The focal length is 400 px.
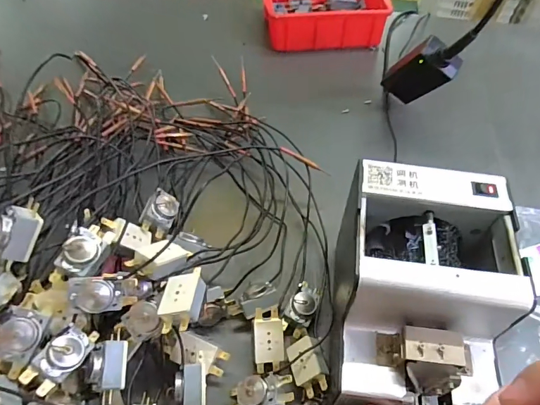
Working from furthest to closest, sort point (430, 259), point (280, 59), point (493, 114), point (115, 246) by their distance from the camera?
point (280, 59) > point (493, 114) > point (115, 246) > point (430, 259)

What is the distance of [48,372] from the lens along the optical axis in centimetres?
30.1

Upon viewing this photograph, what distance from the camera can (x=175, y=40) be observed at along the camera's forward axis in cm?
75.0

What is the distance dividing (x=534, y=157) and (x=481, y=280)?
1.250 feet

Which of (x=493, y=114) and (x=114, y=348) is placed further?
(x=493, y=114)

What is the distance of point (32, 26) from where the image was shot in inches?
29.82

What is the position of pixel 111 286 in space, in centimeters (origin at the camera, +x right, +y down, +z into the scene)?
(-12.7, 6.8, 32.5)

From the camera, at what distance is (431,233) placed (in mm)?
309

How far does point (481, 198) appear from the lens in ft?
1.027

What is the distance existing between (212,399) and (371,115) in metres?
0.439

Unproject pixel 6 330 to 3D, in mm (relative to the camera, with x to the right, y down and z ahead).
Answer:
(-191, 94, 297)

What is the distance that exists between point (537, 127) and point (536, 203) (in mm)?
148

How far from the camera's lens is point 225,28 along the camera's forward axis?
732mm

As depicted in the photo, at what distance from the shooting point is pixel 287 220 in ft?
1.600

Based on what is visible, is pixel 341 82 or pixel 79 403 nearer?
pixel 79 403

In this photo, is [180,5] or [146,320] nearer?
[146,320]

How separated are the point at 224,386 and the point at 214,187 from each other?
0.795 ft

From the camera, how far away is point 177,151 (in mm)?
515

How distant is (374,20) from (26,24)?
60.0cm

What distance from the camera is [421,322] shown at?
0.313m

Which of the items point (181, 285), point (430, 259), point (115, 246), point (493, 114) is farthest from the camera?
point (493, 114)

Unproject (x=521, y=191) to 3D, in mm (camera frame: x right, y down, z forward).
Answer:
(340, -14, 517)

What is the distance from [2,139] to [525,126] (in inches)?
28.61
